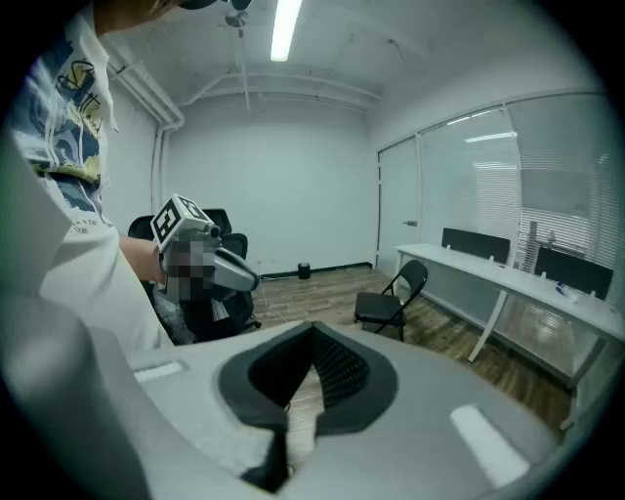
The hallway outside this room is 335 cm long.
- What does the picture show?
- A fisheye view of a pale-walled office with a folding chair, a long white table, wood flooring, and a person on the left holding a device with black-and-white square markers.
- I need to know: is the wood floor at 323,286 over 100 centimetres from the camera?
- Yes
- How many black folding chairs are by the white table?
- One
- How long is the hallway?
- 335 cm
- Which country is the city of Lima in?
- Peru
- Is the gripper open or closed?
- I can't tell for sure.
